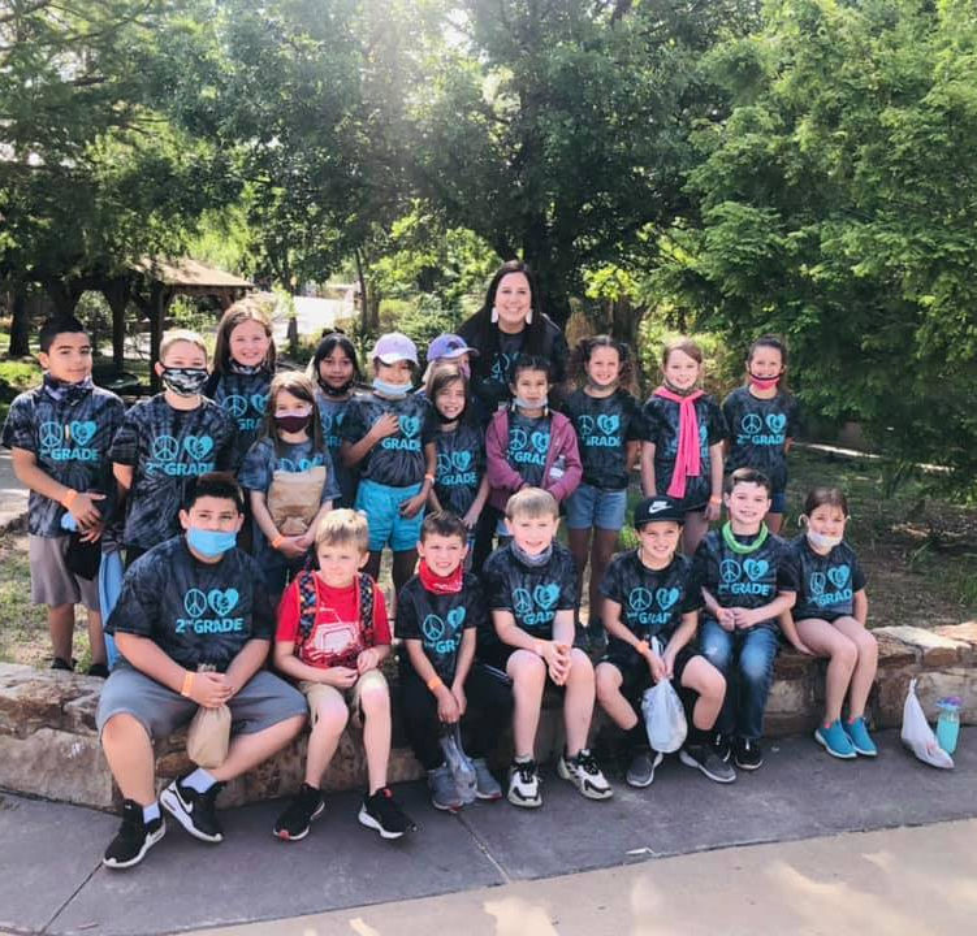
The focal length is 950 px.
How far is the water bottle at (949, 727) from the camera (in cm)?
382.6
